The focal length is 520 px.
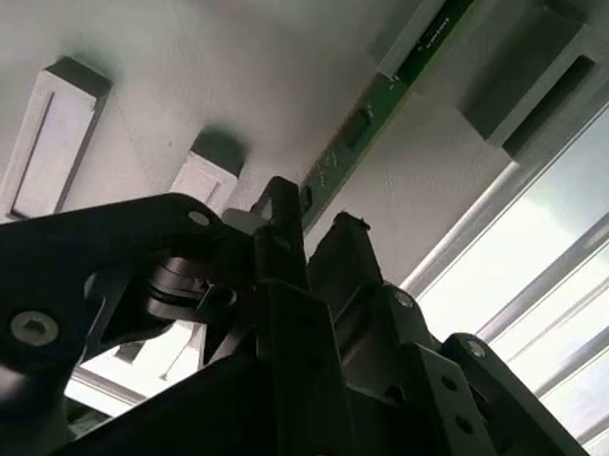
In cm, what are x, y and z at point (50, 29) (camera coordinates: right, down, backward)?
(-7.4, -5.8, -15.0)

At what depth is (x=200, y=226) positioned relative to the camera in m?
0.112

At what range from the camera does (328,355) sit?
0.087 meters

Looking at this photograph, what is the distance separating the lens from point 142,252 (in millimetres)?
96

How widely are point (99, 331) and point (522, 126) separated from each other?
11.9cm

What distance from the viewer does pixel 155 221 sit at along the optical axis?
0.105 m

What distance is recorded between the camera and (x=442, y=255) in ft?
0.646

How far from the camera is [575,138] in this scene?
175 mm

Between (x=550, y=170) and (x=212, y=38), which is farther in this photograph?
(x=550, y=170)

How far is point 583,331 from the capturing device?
21.4 cm

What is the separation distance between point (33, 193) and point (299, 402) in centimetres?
13.3

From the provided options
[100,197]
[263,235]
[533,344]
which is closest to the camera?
[263,235]

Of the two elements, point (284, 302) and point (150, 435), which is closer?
point (150, 435)

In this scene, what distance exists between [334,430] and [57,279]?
48 millimetres

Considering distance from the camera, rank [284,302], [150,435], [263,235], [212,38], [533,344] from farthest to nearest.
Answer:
[533,344]
[212,38]
[263,235]
[284,302]
[150,435]

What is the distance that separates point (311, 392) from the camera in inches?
3.03

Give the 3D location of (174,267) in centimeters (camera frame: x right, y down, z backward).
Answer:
(-2.7, 0.8, -10.5)

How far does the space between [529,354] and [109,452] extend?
0.200 metres

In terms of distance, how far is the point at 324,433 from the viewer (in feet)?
0.231

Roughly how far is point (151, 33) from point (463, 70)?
0.092 metres

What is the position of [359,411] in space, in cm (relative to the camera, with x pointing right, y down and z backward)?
(0.9, 3.2, -8.8)

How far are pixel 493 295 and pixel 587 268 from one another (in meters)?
0.035

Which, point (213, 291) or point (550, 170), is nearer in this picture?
point (213, 291)
